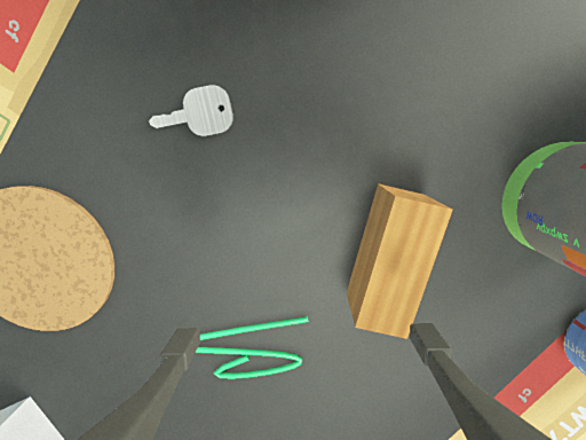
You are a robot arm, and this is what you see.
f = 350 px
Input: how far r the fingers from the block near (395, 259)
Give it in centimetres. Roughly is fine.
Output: 6 centimetres
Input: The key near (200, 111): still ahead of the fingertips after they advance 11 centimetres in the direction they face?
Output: No
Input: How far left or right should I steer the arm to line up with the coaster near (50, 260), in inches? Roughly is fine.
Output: Left: 6 inches
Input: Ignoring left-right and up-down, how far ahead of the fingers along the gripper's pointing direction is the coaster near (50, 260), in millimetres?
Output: 72 millimetres
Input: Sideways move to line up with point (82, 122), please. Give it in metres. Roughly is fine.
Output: Left: 0.13 metres
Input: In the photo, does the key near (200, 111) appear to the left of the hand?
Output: Yes
